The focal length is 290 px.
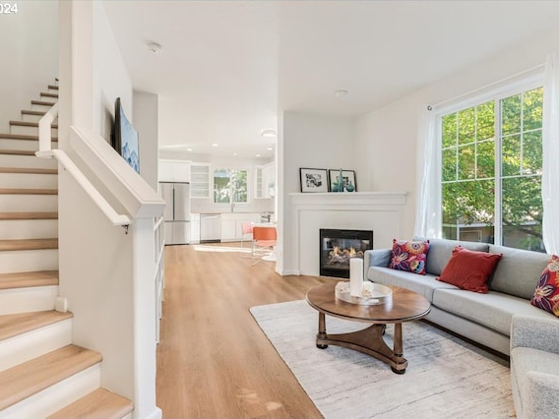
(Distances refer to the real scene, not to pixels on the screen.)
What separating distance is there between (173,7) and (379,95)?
9.56ft

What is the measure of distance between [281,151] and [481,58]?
9.40ft

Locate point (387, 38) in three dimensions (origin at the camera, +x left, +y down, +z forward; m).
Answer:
(-0.99, -1.56, 2.63)

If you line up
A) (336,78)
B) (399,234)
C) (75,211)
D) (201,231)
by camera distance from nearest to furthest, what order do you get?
1. (75,211)
2. (336,78)
3. (399,234)
4. (201,231)

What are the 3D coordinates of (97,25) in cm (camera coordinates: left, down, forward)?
(128, -130, 209)

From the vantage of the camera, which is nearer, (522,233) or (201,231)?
(522,233)

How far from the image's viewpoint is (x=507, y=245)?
300cm

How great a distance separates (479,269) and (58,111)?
331cm

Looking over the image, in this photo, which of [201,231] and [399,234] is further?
[201,231]

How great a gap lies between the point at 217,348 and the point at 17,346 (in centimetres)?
132

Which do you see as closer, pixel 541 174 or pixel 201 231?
pixel 541 174

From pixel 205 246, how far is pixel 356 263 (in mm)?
6312

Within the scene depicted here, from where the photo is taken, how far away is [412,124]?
3.99m

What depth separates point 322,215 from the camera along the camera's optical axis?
15.7 ft

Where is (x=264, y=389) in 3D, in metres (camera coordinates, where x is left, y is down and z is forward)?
(0.09, 1.13, 1.83)

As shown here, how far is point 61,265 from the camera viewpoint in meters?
1.62

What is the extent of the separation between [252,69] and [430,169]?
251cm

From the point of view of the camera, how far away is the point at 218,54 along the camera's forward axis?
295 centimetres

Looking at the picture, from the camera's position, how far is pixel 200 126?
227 inches

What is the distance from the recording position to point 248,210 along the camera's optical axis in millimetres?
9391

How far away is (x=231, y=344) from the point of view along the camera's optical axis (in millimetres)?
2430

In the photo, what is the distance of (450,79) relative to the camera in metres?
3.44

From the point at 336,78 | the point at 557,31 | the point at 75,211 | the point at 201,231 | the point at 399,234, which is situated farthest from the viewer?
the point at 201,231
